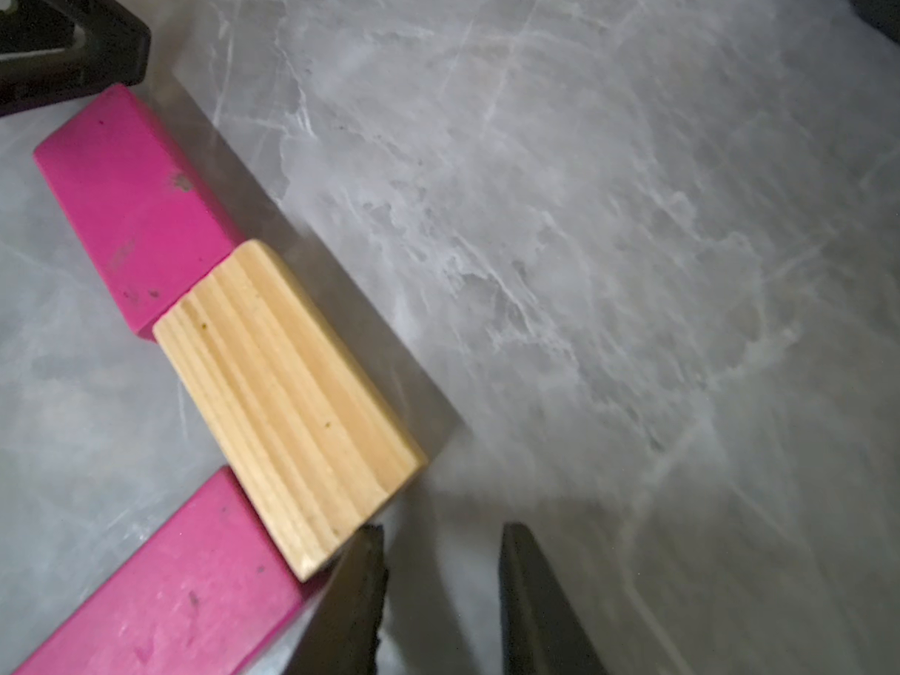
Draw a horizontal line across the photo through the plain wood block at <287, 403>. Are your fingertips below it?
Yep.
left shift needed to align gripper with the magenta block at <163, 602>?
Yep.
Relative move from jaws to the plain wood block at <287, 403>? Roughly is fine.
The plain wood block at <287, 403> is 3 cm to the left, 2 cm up and 2 cm forward.
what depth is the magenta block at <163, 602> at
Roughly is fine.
9 cm from the camera.
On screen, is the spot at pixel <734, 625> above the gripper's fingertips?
Nope.
